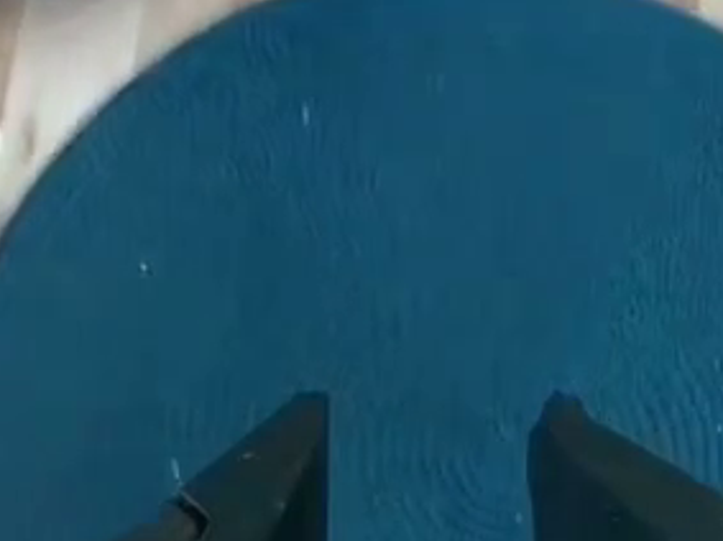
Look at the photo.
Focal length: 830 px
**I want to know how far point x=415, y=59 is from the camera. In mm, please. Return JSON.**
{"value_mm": 318}

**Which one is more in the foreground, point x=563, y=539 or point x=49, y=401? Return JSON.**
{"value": "point x=563, y=539"}

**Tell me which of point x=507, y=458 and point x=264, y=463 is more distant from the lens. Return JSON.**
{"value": "point x=507, y=458"}

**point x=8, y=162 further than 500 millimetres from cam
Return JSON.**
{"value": false}

